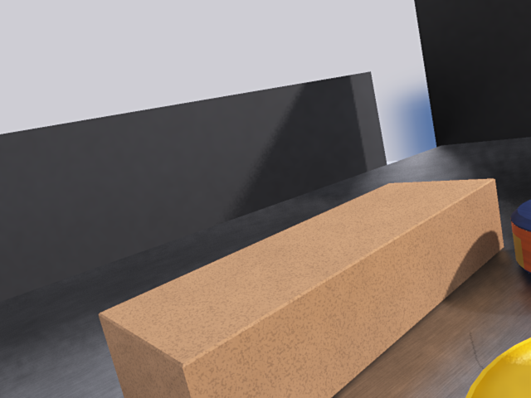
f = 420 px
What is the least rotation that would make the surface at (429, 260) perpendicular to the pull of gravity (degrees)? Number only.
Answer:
90
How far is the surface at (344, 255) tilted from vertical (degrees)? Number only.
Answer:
90
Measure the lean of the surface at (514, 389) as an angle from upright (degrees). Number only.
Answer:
66
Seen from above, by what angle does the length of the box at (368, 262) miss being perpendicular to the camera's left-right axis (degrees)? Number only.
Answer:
52
